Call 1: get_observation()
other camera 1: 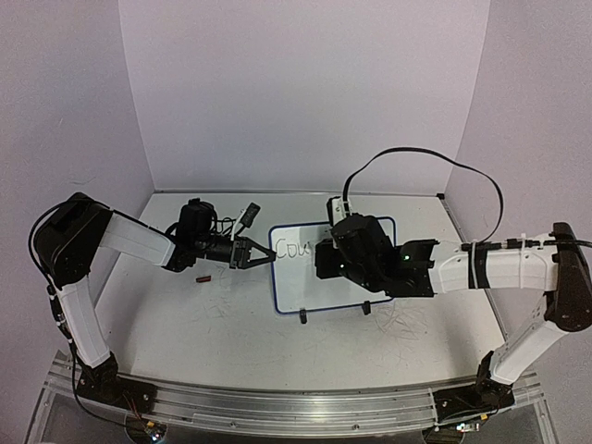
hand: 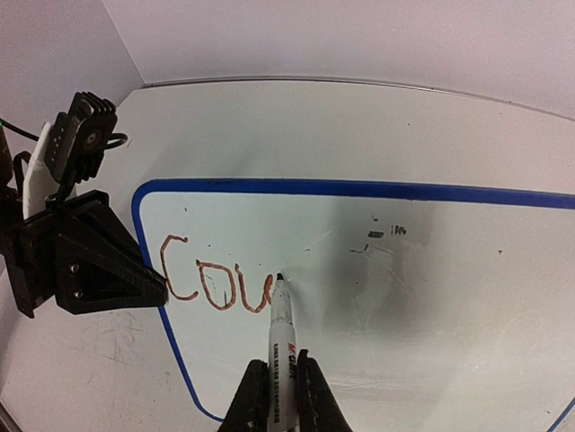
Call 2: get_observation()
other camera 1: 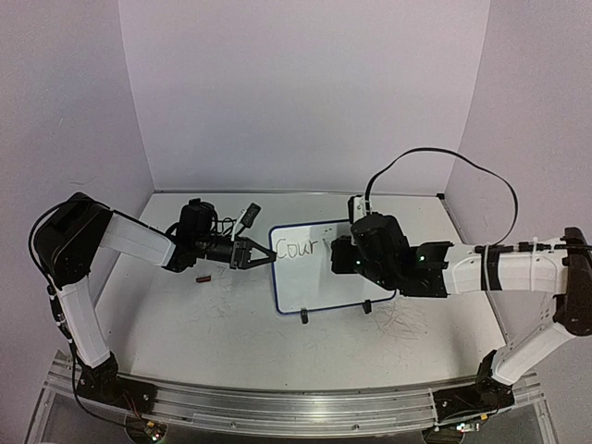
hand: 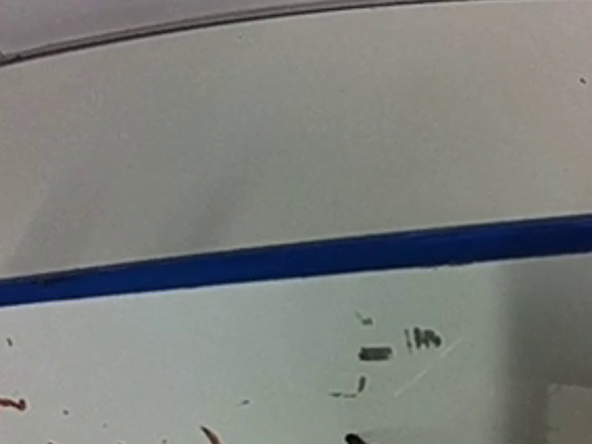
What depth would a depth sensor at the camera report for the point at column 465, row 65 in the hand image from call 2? 0.476 m
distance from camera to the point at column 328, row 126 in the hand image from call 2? 0.483 m
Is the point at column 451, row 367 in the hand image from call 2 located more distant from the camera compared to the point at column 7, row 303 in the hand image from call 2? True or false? false
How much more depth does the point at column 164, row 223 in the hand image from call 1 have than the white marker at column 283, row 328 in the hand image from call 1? 0.052 m
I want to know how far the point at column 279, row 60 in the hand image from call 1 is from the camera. 0.567 m
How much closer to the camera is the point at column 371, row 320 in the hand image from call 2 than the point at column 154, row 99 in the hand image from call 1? 0.509 m
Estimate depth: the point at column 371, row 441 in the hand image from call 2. 0.136 m
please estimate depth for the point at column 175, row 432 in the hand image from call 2 0.153 m
